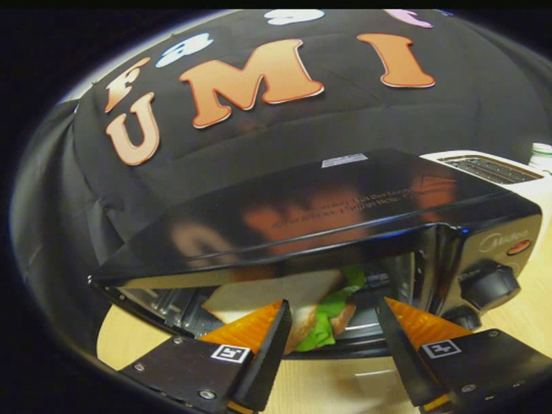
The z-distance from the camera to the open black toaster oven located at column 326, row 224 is 11.3cm.
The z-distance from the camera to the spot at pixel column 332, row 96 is 41.3cm.
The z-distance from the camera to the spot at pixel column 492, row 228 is 6.0cm.
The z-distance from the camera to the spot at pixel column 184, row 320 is 23.5cm.
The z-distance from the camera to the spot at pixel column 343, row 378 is 14.7cm.
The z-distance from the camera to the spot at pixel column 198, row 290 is 28.7cm.
